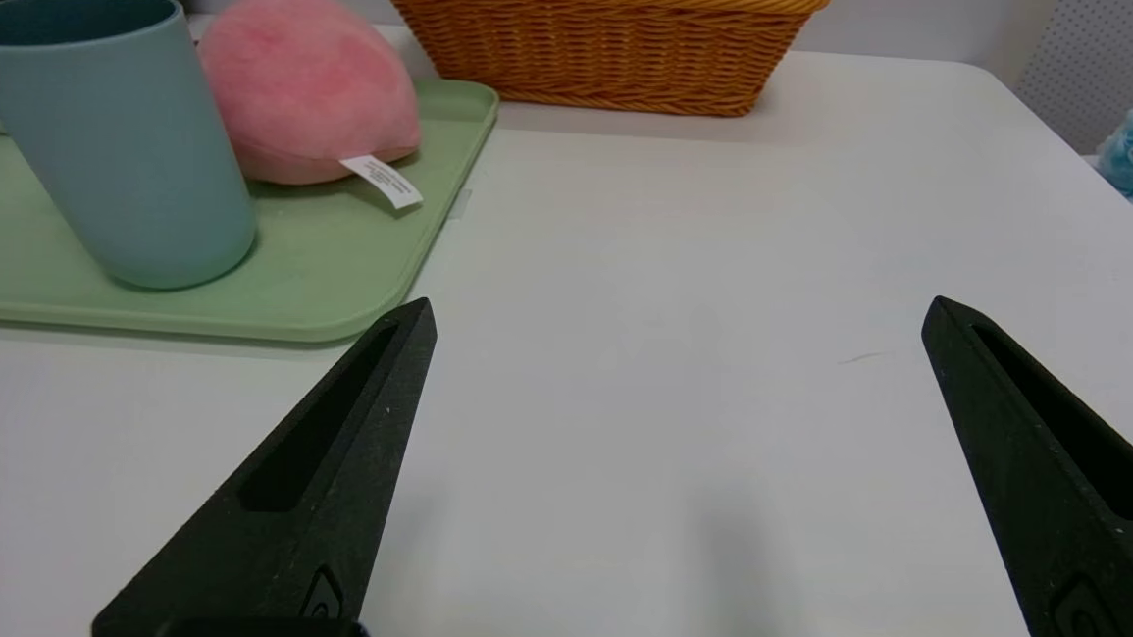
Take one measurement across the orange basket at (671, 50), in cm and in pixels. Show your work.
Actual size ≈ 23.9 cm
Opposite edges: (427, 52), (785, 52)
Apparent size = 785 − 427 = 358 px
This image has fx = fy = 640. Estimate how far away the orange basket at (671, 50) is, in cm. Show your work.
Depth = focal length × actual size ÷ apparent size = 640 × 23.9 ÷ 358 = 42.7 cm
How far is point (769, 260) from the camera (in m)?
0.322
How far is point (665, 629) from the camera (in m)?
0.182
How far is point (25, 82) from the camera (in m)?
0.207
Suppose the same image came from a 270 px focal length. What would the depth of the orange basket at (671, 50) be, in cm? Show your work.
Depth = focal length × actual size ÷ apparent size = 270 × 23.9 ÷ 358 = 18.0 cm
